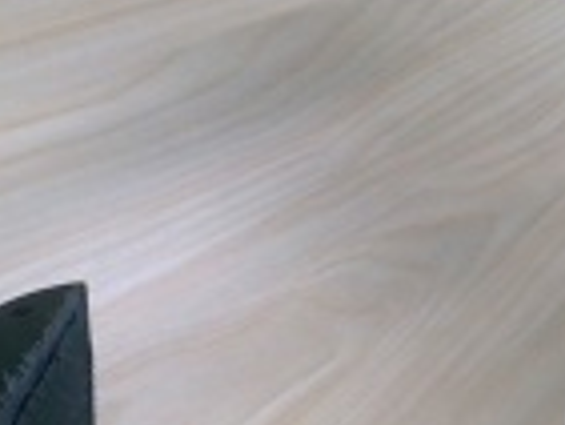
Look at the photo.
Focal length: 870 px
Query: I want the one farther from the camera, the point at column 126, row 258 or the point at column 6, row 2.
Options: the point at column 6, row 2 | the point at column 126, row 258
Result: the point at column 6, row 2
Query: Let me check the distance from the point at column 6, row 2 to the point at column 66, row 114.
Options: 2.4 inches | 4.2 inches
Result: 2.4 inches
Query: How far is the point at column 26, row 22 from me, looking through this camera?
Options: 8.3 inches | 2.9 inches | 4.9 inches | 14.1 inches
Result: 14.1 inches
